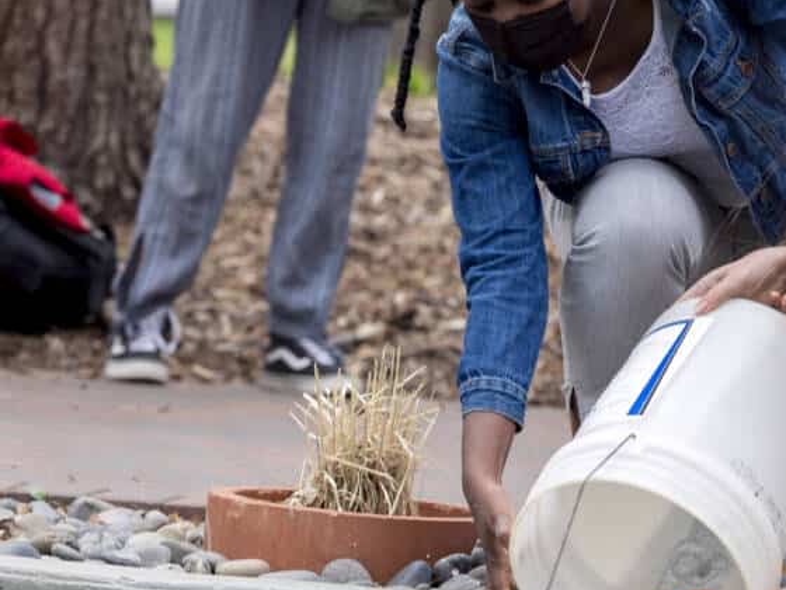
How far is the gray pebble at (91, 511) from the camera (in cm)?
814.3
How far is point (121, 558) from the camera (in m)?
7.173
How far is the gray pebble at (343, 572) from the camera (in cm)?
711.3
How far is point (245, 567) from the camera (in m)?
7.050
